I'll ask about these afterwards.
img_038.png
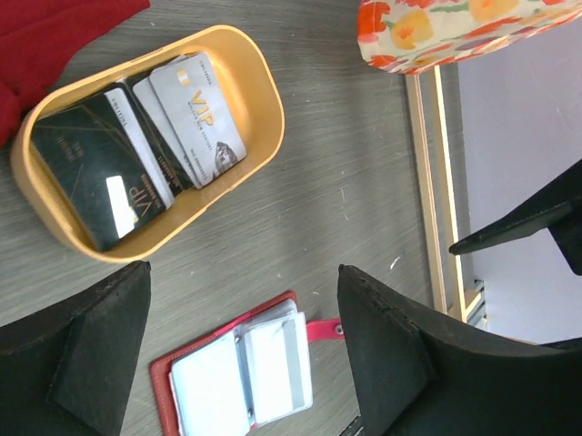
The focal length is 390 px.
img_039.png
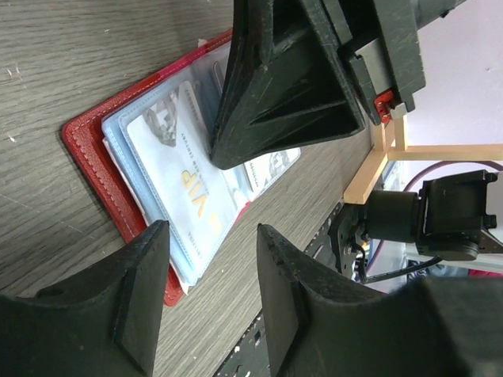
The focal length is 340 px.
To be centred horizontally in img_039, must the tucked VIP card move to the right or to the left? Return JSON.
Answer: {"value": "right"}
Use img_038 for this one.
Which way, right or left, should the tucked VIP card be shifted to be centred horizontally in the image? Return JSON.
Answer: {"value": "right"}
